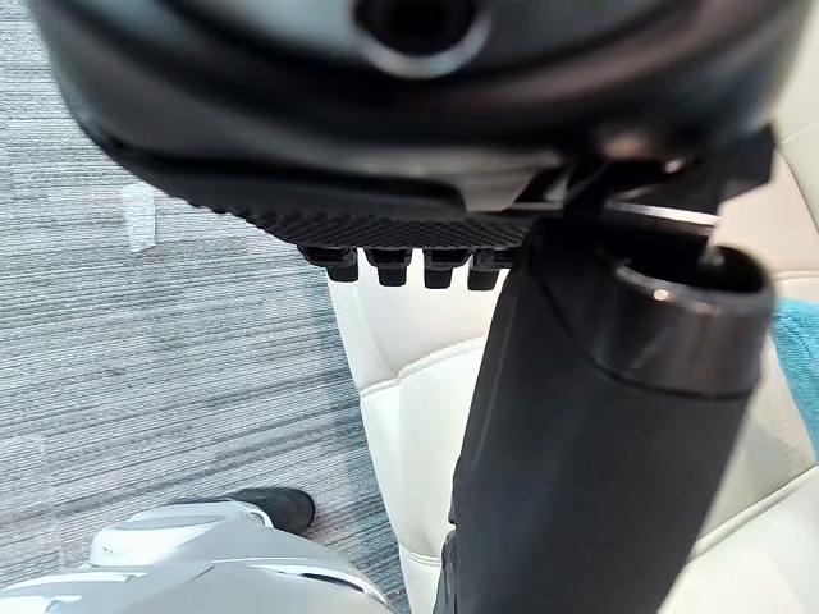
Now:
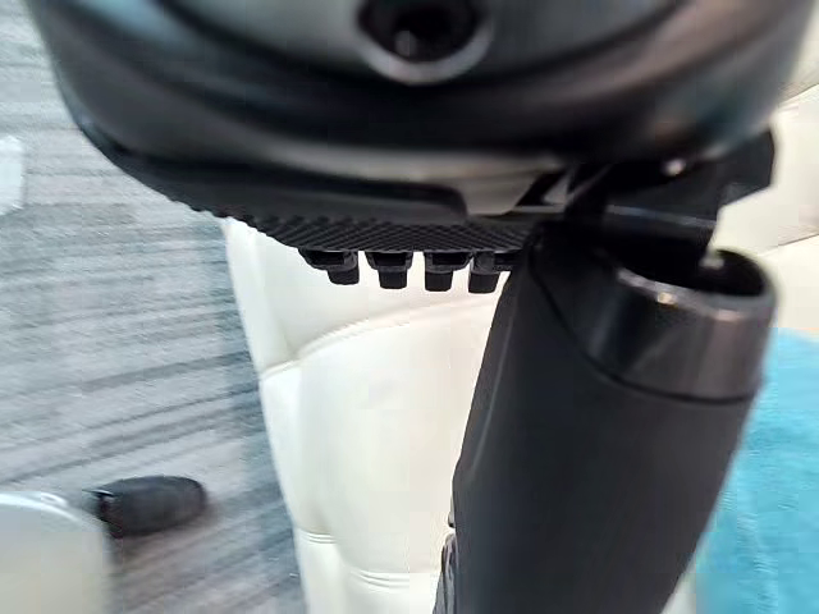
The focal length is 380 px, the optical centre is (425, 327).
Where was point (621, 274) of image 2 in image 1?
on the gripper
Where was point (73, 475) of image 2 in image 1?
[205, 483]
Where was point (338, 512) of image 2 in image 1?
hidden
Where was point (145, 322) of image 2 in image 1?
[258, 343]
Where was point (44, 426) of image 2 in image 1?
[178, 440]
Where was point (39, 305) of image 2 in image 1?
[171, 330]
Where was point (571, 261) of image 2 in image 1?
on the gripper
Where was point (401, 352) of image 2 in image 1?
hidden
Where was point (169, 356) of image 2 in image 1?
[279, 373]
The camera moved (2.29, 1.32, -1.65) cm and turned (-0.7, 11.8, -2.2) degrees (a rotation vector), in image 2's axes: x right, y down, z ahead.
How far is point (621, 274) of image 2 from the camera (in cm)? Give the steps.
Match in image 1: it moves with the camera, so can't triangulate
Depth ≈ 4.4 cm
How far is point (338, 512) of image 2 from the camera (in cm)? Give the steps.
Match in image 1: hidden, so can't triangulate
Depth ≈ 35.4 cm
